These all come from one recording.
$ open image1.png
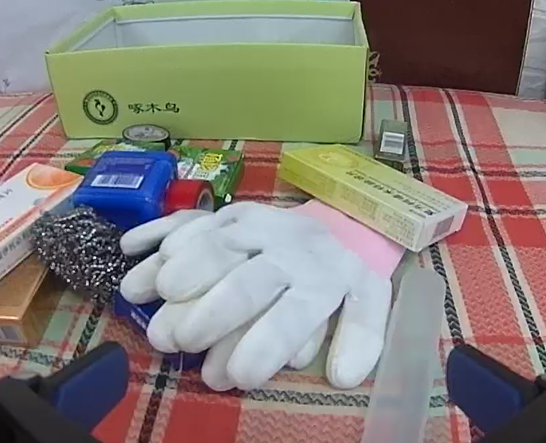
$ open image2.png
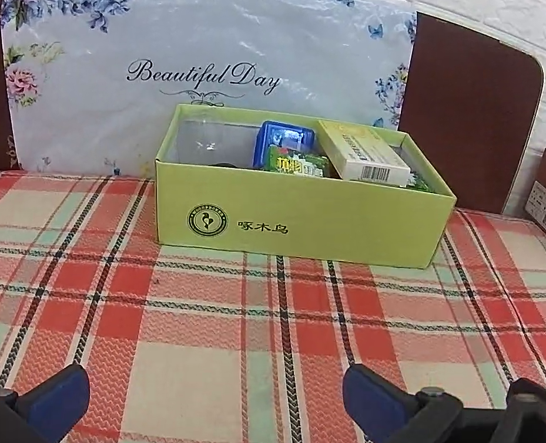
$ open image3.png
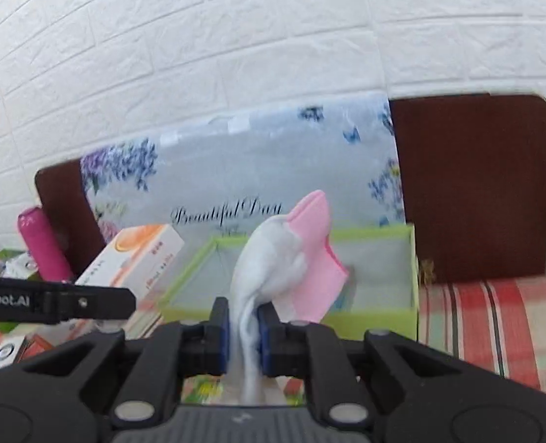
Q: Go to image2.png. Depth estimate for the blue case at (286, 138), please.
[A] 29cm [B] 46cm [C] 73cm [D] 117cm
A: B
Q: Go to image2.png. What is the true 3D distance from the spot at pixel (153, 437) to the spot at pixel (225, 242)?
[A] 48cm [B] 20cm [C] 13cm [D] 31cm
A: B
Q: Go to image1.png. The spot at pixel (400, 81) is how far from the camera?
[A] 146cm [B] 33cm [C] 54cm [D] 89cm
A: C
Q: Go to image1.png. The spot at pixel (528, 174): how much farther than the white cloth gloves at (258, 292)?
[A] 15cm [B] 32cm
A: A
